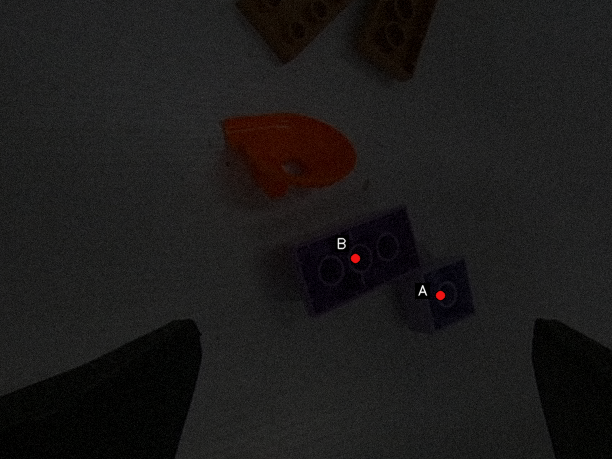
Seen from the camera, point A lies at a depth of 29cm.
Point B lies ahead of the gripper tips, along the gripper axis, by 8cm.
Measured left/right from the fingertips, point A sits 4cm to the right.
